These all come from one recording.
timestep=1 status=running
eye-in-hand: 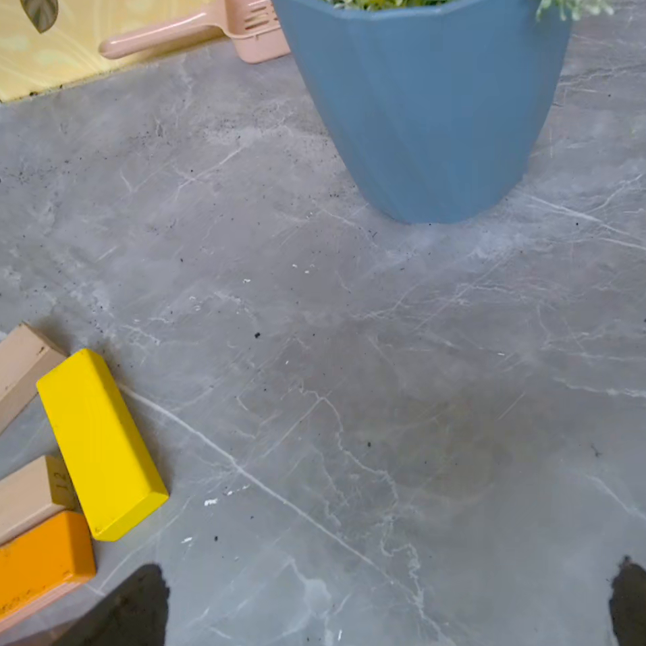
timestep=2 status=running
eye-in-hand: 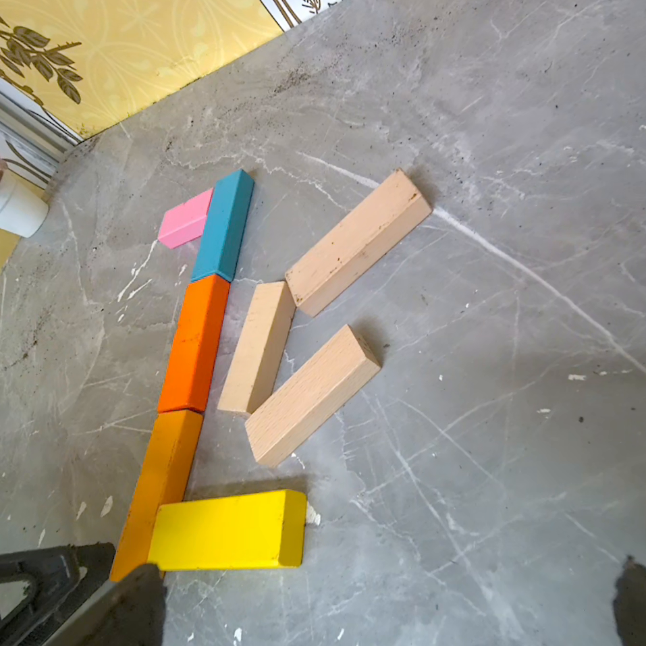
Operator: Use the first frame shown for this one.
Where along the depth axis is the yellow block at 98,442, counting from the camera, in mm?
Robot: 221 mm
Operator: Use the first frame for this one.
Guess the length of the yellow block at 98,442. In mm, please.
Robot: 92 mm
